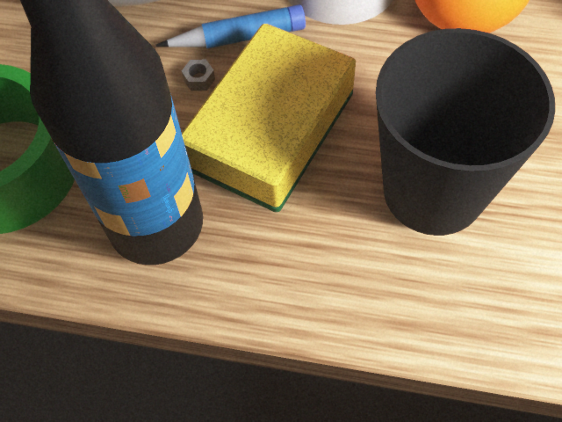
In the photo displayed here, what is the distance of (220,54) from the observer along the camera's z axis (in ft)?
1.631

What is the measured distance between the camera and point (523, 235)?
0.422 m

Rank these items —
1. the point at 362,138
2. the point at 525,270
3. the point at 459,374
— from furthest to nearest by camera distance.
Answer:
the point at 362,138, the point at 525,270, the point at 459,374

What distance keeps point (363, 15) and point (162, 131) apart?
23.5 centimetres

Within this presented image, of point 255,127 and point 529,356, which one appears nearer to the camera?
point 529,356

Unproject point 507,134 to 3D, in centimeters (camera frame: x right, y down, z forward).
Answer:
(12.9, -4.4, 39.7)

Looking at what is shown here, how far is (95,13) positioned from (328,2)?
256 millimetres

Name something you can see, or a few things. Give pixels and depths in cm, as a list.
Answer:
- cup (457, 122): 42.5 cm
- nut (197, 69): 48.5 cm

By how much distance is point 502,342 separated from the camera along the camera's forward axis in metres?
0.391

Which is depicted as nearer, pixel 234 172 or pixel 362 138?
pixel 234 172

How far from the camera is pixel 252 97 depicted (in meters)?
0.433

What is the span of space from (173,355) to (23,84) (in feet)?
3.192

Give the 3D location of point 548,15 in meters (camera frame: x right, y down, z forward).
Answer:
(0.194, -0.141, 0.505)

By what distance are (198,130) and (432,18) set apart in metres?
0.181

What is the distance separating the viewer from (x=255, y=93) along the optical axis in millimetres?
434

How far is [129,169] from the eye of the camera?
0.327 metres

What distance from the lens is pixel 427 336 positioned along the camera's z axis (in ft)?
1.293

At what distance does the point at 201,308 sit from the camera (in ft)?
1.333
